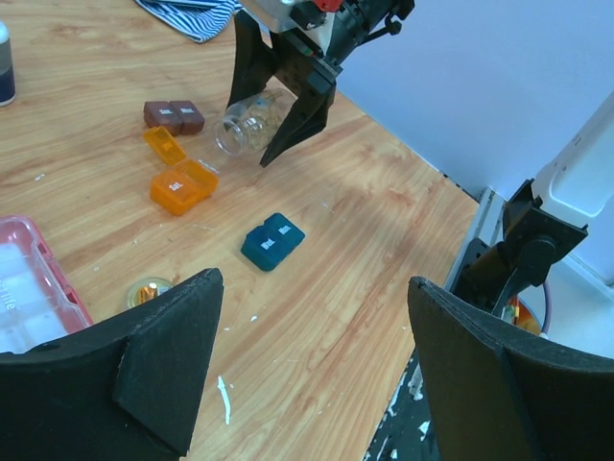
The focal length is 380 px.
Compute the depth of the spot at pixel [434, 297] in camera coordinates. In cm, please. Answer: 11.6 centimeters or so.
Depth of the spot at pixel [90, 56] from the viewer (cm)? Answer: The spot at pixel [90, 56] sits about 44.6 centimeters away.
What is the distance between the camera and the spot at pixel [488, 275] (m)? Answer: 0.451 meters.
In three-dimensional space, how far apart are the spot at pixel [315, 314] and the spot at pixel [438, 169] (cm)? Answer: Approximately 52.7 centimeters.
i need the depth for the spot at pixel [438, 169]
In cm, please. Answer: Maybe 76.4 centimeters.
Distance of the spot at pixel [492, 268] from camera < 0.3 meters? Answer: no
